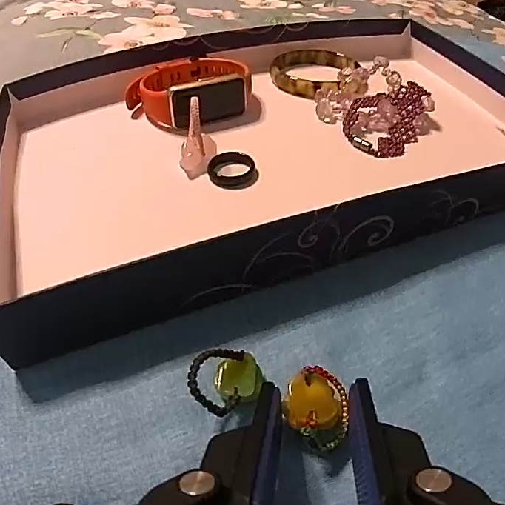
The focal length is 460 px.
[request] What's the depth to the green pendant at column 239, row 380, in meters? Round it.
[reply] 0.13 m or so.
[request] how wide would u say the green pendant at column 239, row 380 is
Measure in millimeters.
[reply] 15 mm or so.
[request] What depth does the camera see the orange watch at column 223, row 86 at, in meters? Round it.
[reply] 0.22 m, roughly.
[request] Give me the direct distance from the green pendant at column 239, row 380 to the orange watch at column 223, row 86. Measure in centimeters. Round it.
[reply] It's about 16 cm.
